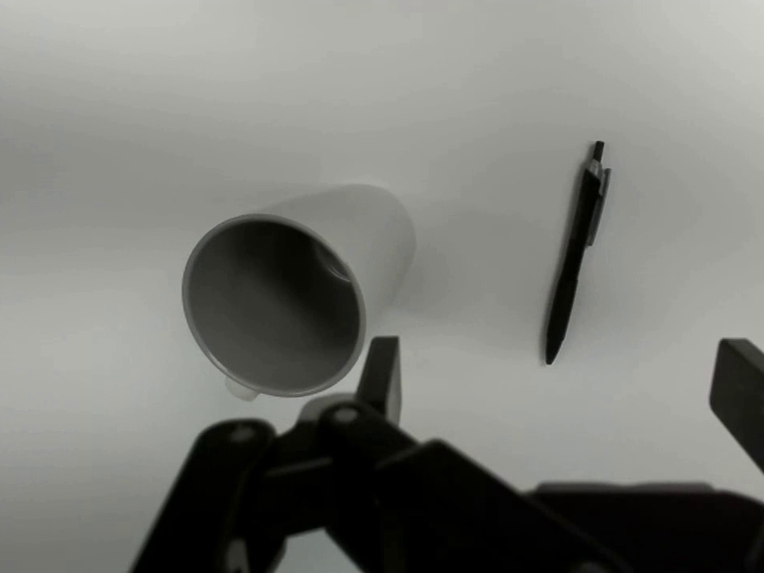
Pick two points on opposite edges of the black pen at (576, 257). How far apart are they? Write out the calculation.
Real size ≈ 13.7 cm
Endpoints: (551, 363), (603, 145)
Size in pixels = √((603 − 551)² + (363 − 145)²) = 224 px
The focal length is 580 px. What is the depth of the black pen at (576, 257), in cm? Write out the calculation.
Distance = focal length × real size ÷ size in pixels = 580 × 13.7 ÷ 224 = 35.5 cm
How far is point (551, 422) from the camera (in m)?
0.394
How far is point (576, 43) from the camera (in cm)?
31.5
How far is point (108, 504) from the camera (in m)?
0.478
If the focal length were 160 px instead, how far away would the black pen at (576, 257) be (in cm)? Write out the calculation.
Distance = focal length × real size ÷ size in pixels = 160 × 13.7 ÷ 224 = 9.8 cm
